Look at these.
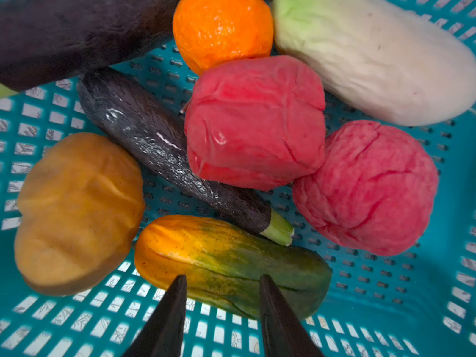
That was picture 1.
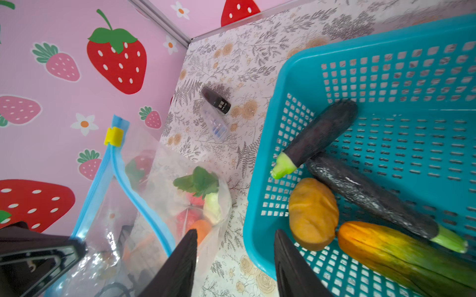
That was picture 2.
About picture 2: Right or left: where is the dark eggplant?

right

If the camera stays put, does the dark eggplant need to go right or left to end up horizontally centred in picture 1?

right

